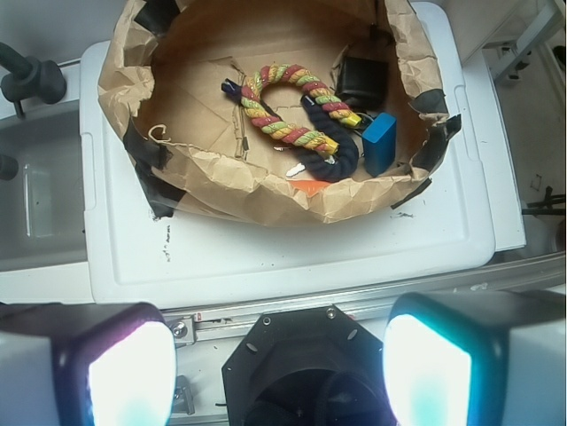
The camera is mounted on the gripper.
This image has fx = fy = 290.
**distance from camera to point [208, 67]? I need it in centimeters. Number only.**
31.3

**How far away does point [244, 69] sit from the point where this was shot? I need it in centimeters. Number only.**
31.2

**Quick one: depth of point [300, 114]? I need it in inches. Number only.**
12.0

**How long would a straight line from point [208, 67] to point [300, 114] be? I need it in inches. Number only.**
4.5

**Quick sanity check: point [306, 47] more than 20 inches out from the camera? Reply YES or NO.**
NO.

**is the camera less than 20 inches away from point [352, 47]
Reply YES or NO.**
YES.

